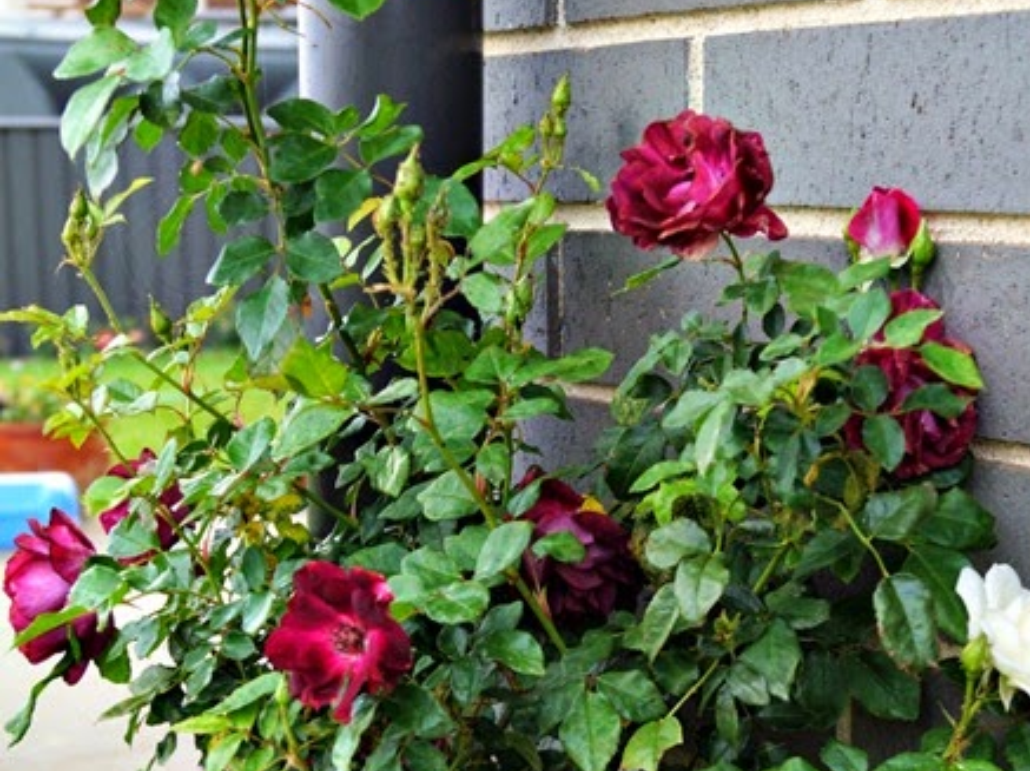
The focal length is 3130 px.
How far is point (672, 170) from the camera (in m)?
1.237
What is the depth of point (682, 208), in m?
1.231
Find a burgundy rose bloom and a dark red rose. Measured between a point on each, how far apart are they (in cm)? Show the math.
Burgundy rose bloom: pixel (694, 187), depth ≈ 123.1 cm
Dark red rose: pixel (910, 380), depth ≈ 122.0 cm
Gap in the image plane ≈ 11.4 cm
Depth gap = 123.1 - 122.0 = 1.1 cm
Total distance = √(gap in the image plane² + depth gap²) = √(11.4² + 1.1²) = 11.5 cm
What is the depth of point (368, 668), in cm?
121.7
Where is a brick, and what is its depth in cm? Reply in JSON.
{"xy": [903, 107], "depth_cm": 126.5}
